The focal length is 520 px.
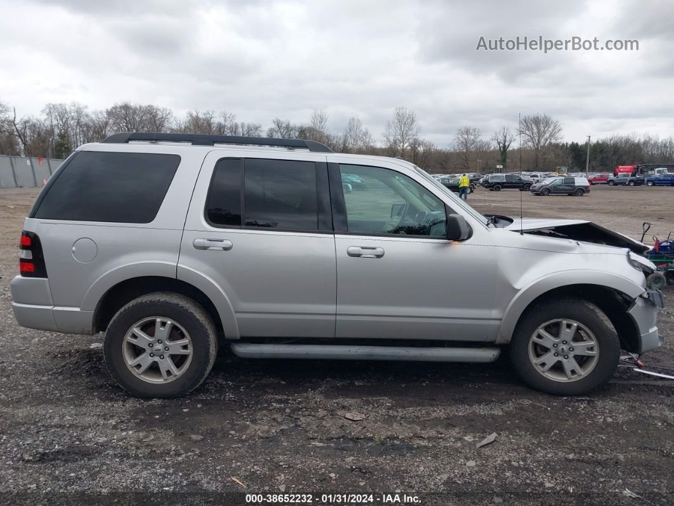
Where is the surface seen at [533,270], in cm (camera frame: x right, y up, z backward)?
(152, -14, -400)

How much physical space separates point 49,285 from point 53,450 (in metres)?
1.25

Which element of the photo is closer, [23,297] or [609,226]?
[23,297]

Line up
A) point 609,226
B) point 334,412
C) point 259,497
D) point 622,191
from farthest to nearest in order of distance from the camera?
point 622,191
point 609,226
point 334,412
point 259,497

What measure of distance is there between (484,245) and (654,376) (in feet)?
6.97

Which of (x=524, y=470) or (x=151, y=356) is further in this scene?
(x=151, y=356)

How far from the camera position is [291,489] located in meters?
2.92

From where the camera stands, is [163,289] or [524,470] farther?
[163,289]

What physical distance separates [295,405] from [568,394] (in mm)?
2175

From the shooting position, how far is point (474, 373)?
15.4ft

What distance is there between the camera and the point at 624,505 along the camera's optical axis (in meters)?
2.80

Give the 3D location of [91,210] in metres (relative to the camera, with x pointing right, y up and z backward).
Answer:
(-1.88, 0.33, -3.96)

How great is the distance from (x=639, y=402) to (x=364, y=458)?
2.38 metres

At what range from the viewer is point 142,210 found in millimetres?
3980

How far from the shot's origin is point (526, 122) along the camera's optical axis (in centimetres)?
642

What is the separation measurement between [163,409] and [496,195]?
4222 cm

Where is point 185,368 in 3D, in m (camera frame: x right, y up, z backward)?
(-1.16, -0.89, -3.97)

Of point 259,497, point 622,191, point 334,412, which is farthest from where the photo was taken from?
point 622,191

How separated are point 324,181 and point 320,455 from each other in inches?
80.2

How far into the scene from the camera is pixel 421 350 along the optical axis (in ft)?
13.4

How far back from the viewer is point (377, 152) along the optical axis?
202ft

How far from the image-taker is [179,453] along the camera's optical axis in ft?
10.8

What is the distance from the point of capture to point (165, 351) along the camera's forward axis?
13.0ft
